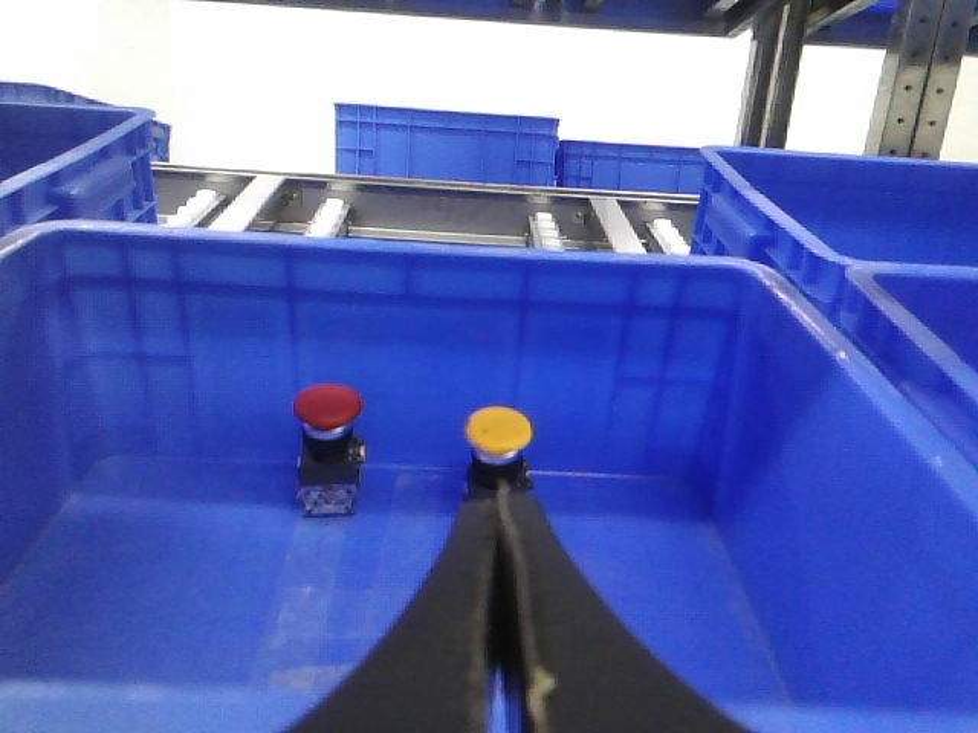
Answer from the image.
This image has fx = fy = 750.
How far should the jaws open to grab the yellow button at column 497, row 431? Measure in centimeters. Around 3.7 centimeters
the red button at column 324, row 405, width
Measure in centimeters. Around 3.9 centimeters
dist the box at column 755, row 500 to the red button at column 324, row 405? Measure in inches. Around 9.9 inches
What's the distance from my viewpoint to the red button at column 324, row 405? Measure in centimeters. Around 43.5 centimeters
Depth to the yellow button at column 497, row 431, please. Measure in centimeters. Around 42.4 centimeters
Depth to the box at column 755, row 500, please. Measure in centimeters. Around 42.5 centimeters
